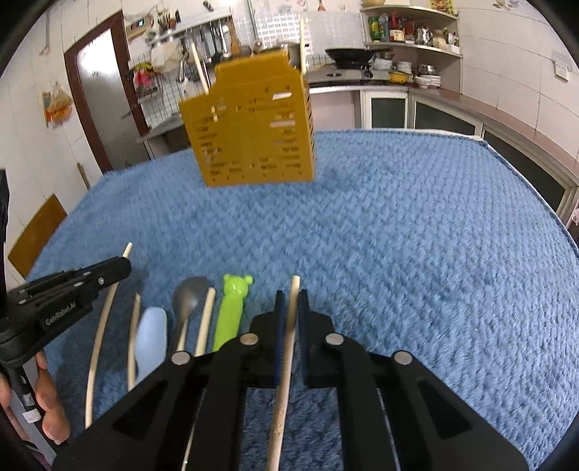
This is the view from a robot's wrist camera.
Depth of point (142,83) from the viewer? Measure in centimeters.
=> ~102.2 cm.
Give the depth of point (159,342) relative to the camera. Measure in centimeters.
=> ~13.2 cm.
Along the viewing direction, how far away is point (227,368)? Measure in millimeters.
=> ~61 mm.
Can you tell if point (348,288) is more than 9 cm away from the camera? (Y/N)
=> Y.
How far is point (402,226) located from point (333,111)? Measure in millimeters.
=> ~1114 mm.
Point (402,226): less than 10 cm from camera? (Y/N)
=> N.
